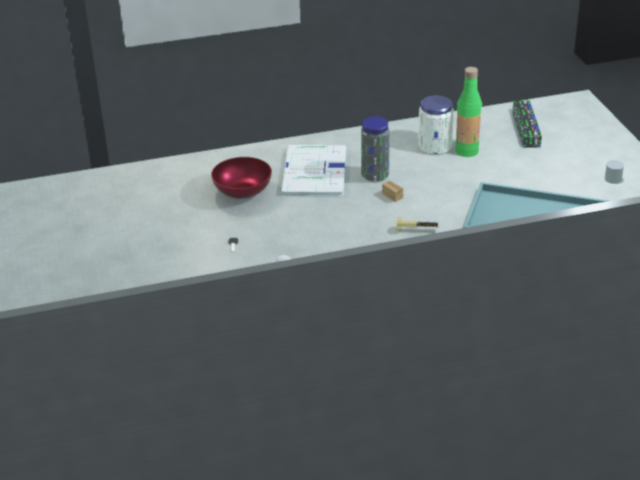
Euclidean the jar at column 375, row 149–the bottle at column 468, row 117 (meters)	0.26
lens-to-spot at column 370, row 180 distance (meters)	2.85
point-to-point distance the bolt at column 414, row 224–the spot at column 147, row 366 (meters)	0.83
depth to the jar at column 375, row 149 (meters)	2.80
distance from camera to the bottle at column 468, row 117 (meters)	2.88
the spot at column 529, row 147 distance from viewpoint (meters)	2.97
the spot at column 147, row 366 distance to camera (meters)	2.08
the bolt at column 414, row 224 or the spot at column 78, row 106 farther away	spot at column 78, row 106
